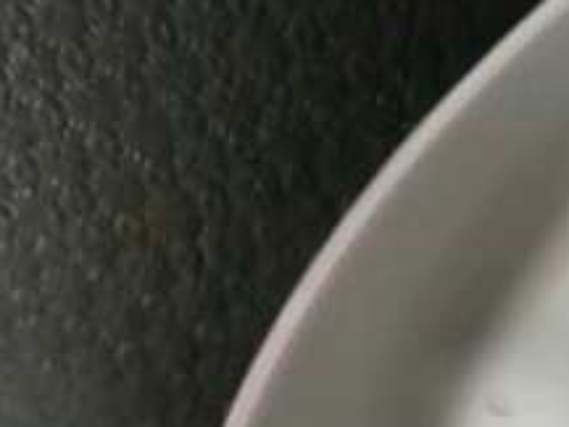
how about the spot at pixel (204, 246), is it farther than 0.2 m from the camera No
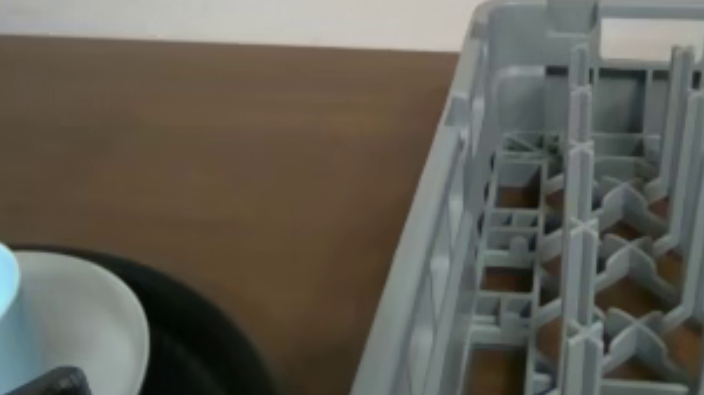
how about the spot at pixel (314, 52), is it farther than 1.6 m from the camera No
